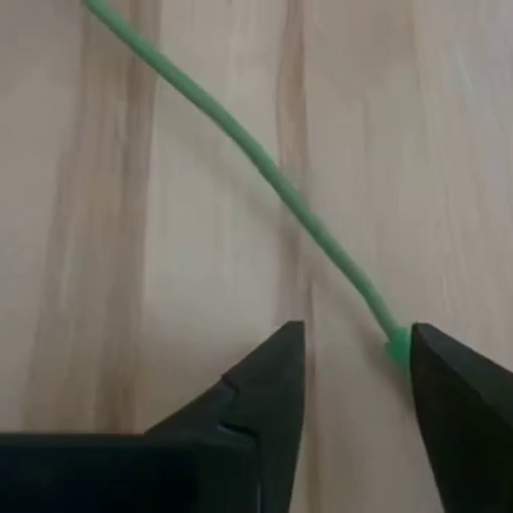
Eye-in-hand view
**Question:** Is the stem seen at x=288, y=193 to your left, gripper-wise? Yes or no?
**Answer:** yes

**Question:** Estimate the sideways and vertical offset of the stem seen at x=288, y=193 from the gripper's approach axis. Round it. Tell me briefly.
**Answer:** Shift 1 inch left and 1 inch up.

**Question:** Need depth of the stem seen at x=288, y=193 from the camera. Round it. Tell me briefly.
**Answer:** 6 inches, roughly.

